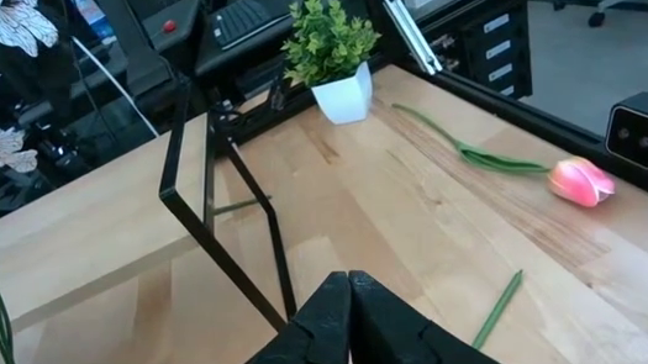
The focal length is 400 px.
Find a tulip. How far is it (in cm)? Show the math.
Position in the image: (580, 182)
Edge pixels: (572, 201), (591, 163)
Apparent size = sqrt((591 - 572)^2 + (201 - 163)^2) = 42 px
Physical size ≈ 3.2 cm
Depth = focal length * physical size / apparent size = 400 * 3.2 / 42 = 30.5 cm
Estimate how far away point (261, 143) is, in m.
0.651
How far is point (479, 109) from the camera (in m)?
0.481
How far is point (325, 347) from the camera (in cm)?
6.5
